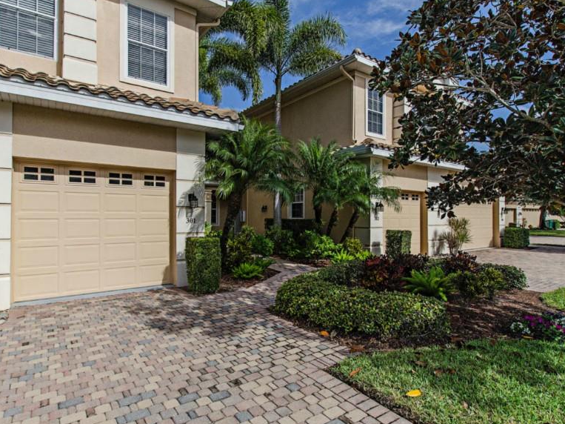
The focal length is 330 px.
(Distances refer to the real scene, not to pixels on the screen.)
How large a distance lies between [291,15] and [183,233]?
12259mm

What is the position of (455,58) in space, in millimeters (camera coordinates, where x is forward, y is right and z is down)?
(4163, 2126, -1898)

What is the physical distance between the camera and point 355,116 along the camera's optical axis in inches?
516

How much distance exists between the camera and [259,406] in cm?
323

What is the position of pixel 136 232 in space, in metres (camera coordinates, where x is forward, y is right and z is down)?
(7.56, -3.41, 0.47)

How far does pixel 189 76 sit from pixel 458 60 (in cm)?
697

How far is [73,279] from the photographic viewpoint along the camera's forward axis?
268 inches

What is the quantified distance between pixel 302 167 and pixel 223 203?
8.10m

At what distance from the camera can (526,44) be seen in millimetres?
4800

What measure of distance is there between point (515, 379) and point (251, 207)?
15.1 meters

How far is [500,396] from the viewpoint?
127 inches

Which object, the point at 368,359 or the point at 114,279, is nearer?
the point at 368,359

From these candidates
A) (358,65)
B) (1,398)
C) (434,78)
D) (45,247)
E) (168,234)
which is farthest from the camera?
(358,65)

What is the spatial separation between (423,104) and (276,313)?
4.38m

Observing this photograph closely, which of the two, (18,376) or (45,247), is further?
(45,247)

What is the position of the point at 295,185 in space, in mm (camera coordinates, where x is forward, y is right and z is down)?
(10822, 386, -870)

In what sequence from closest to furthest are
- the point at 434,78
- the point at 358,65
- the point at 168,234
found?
the point at 434,78, the point at 168,234, the point at 358,65

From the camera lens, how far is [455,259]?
7.83m

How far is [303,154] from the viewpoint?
1143cm

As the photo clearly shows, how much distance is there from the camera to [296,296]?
5.89m

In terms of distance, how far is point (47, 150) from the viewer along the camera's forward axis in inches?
248

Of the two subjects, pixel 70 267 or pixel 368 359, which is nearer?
pixel 368 359

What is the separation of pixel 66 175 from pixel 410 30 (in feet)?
22.8
